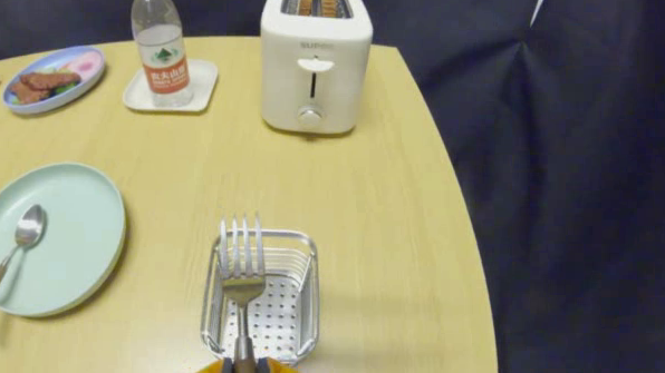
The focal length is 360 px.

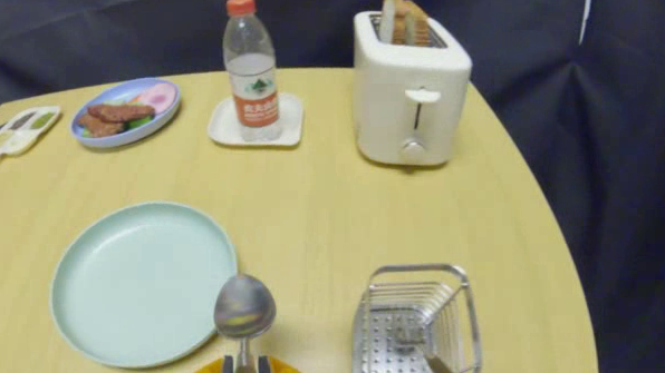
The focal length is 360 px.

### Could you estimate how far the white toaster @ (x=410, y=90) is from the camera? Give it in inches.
14.6 inches, roughly.

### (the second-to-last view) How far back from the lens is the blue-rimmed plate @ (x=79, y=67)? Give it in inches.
Roughly 19.6 inches from the viewpoint.

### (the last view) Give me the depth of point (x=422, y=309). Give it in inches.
Roughly 12.2 inches from the viewpoint.

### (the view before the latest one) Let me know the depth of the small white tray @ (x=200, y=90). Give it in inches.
19.5 inches, roughly.

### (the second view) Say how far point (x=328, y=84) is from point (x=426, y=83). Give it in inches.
I get 11.6 inches.

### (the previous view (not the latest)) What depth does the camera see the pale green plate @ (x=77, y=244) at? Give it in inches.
Approximately 11.8 inches.

